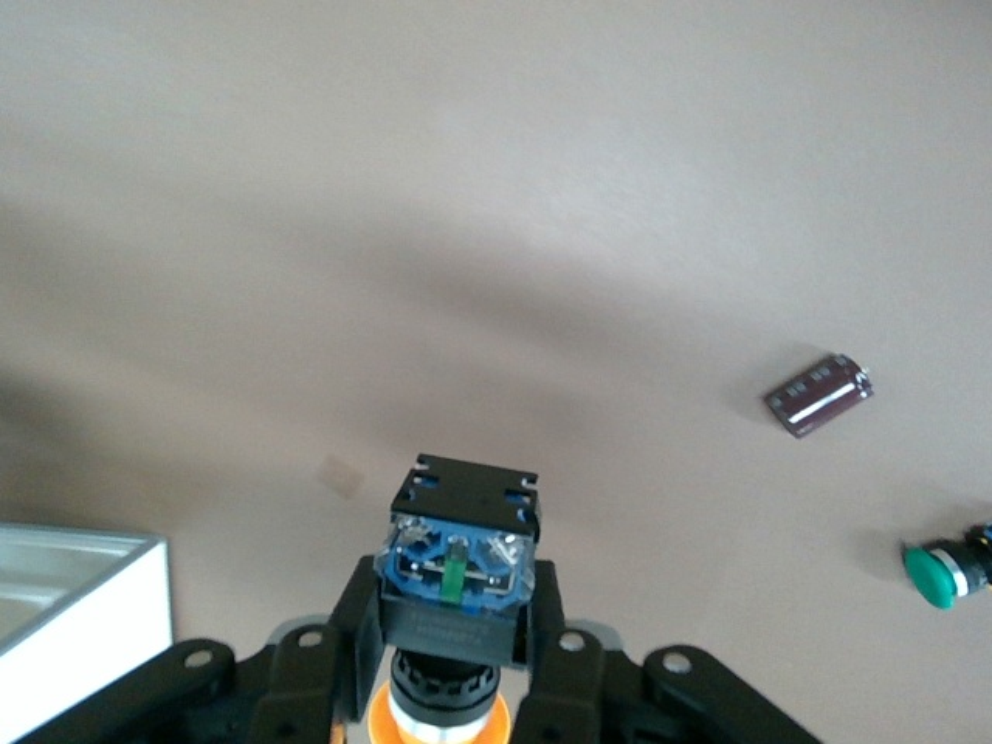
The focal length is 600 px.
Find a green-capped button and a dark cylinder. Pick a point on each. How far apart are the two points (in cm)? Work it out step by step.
Green-capped button: at (946, 572), depth ≈ 36.5 cm
Dark cylinder: at (820, 396), depth ≈ 34.9 cm
Gap across the image ≈ 14.0 cm
Depth gap = 36.5 - 34.9 = 1.6 cm
Distance = sqrt(gap across the image^2 + depth gap^2) = sqrt(14.0^2 + 1.6^2) = 14.1 cm
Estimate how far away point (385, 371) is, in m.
0.401
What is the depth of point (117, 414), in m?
0.430
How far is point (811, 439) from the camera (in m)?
0.381
